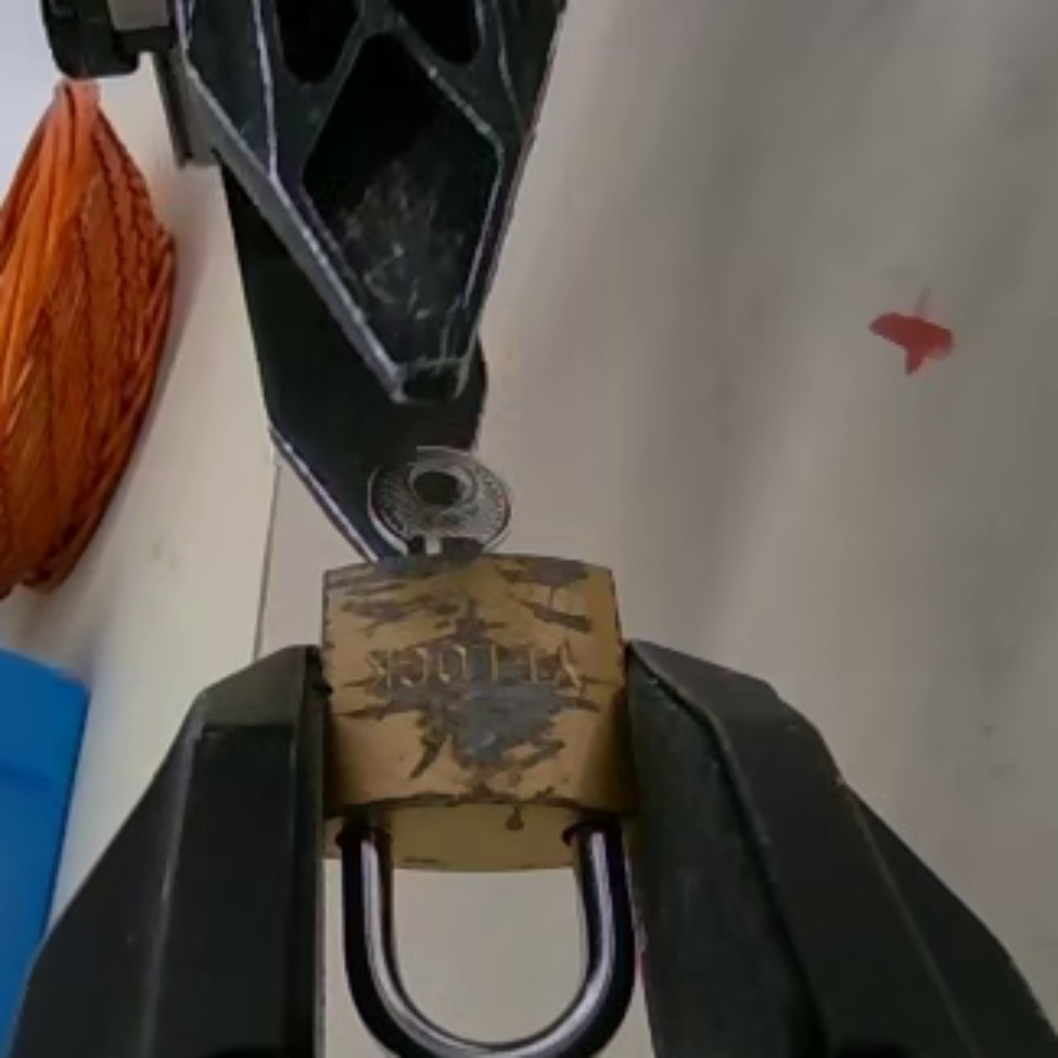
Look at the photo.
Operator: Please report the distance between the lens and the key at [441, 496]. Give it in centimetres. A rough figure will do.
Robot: ~10 cm.
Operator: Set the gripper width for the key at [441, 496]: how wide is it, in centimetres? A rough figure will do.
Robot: ~1 cm.
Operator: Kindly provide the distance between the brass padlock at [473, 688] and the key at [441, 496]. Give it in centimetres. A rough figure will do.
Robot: ~2 cm.
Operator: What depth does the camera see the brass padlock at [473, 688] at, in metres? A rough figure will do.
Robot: ~0.09 m.
